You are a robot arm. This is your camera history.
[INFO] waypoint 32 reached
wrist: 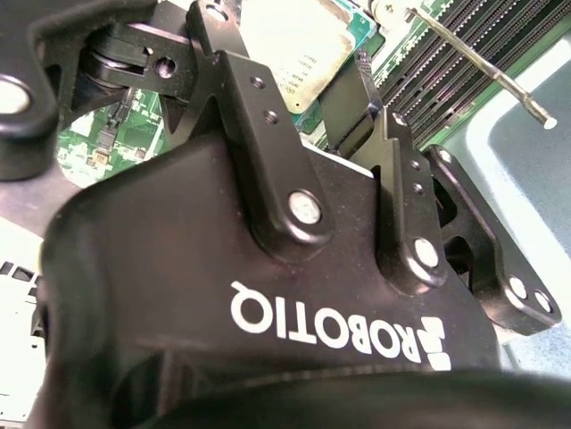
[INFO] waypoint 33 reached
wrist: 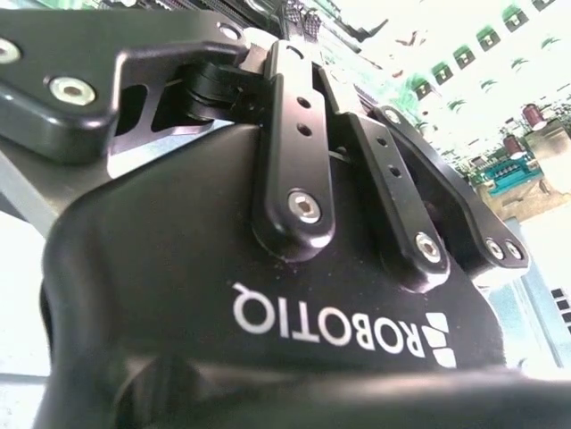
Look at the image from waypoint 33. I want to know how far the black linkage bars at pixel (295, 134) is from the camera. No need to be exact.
It's 4 inches away.
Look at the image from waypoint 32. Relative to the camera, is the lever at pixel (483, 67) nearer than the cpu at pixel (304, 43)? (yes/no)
yes
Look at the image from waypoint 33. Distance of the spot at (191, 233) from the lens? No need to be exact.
The camera is 3 inches from the spot at (191, 233).
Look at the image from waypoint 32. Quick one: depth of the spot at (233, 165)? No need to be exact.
About 3 inches from the camera.
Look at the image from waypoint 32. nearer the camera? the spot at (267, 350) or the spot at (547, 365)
Going with the spot at (267, 350).
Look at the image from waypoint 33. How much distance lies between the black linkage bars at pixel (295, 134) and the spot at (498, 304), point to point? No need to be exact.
6 inches or so.
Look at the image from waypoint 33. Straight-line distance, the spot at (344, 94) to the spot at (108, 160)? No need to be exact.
Somewhere around 3 inches.
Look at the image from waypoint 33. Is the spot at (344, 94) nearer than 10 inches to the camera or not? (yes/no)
yes
